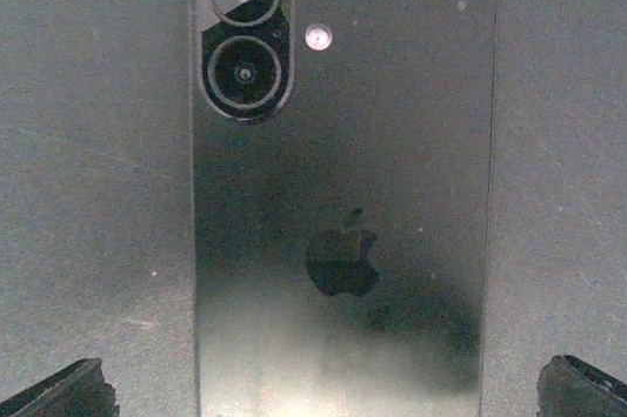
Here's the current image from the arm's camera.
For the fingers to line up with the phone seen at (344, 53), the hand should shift 0.4 cm to the right.
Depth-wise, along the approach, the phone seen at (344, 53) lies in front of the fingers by 4.8 cm.
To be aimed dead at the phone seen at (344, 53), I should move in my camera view up.
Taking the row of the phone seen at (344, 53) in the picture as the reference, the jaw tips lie below it.
